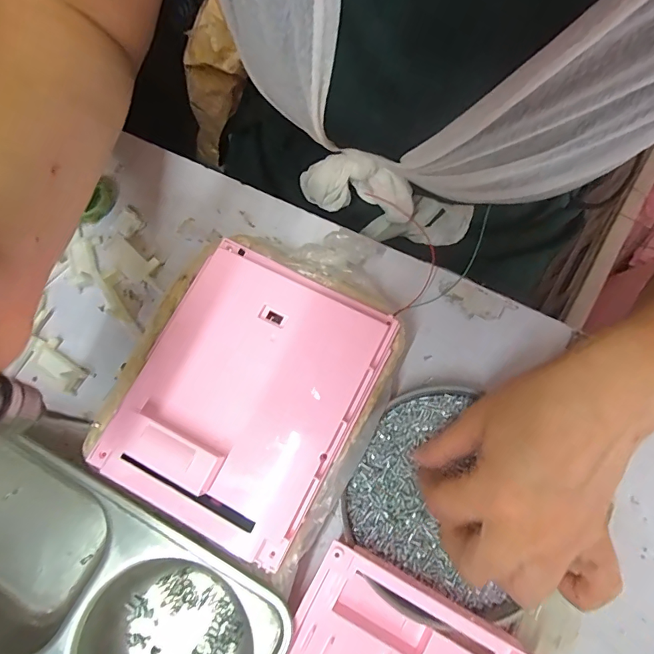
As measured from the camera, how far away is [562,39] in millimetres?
189

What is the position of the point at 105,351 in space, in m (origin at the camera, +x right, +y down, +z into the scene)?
(-0.161, 0.018, 0.321)

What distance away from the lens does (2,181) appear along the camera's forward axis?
19.3cm

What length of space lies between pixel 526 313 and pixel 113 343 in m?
0.303

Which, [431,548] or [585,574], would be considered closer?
[585,574]

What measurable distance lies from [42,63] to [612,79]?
28.2 centimetres

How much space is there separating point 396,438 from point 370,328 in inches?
3.19

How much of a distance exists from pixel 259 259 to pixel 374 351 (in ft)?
0.320

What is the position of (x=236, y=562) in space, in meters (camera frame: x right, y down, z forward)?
(-0.053, 0.138, 0.259)

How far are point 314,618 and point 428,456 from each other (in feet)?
0.375

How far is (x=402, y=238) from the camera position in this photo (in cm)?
39.5

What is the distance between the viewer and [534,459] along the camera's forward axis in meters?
0.211

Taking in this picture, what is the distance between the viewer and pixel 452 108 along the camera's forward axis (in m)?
0.232

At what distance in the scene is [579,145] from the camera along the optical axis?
223mm

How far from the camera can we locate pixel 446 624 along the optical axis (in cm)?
25.2

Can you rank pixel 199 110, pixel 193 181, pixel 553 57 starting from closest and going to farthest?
pixel 553 57
pixel 193 181
pixel 199 110

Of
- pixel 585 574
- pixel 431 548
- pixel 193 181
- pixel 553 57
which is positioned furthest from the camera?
pixel 193 181

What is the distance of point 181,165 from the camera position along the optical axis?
360 mm

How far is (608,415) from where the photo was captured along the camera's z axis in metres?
0.212

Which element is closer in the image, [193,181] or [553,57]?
[553,57]

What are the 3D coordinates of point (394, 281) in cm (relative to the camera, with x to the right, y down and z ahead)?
(5.0, -3.4, 32.9)

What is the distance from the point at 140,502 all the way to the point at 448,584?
193 mm
